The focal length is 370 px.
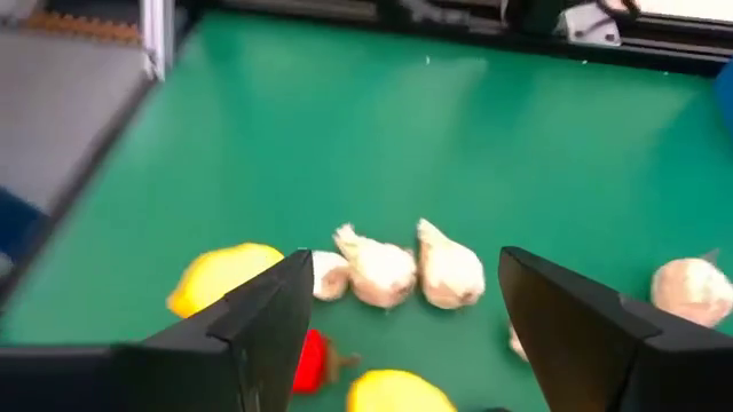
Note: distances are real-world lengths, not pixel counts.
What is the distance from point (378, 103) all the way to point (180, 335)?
0.324m

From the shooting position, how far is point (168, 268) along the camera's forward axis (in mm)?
268

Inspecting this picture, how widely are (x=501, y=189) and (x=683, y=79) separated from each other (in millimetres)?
259

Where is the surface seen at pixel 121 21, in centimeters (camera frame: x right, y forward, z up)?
(-27.5, 41.4, 21.0)

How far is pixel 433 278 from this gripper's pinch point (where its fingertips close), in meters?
0.135

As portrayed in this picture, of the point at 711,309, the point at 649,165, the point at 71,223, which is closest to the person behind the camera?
the point at 711,309

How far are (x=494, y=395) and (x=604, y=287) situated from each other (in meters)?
0.190

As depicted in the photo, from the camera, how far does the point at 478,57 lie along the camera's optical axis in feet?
1.300

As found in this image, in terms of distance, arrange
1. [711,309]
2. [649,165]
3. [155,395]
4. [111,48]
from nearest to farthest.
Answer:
[155,395] → [711,309] → [649,165] → [111,48]

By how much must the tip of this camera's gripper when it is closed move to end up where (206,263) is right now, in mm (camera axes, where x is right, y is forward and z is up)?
(-104, 109, -15)

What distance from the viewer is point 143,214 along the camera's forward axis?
0.950 ft

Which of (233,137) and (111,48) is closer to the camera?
(233,137)

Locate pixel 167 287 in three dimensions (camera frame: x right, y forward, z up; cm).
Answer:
(-14.0, 26.0, -5.7)

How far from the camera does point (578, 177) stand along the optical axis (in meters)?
0.321

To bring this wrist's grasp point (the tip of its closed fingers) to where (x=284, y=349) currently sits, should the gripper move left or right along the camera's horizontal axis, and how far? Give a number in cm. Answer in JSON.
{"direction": "left", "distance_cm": 3.0}

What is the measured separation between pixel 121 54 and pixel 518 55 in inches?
16.52

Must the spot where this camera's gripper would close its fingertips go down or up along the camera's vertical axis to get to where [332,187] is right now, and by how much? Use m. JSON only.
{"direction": "up", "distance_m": 0.035}

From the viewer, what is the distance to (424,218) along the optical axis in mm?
296

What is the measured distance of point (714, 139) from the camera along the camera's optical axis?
34.7cm

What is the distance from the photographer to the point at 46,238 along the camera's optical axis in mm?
275

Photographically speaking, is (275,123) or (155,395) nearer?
(155,395)

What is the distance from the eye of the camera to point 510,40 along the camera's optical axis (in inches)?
15.29

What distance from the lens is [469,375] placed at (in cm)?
23.7

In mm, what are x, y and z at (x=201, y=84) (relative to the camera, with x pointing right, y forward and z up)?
(-163, 365, 121)

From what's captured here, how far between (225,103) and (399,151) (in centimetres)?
17.2

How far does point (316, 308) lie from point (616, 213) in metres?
0.254

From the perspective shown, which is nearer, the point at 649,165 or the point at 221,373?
the point at 221,373
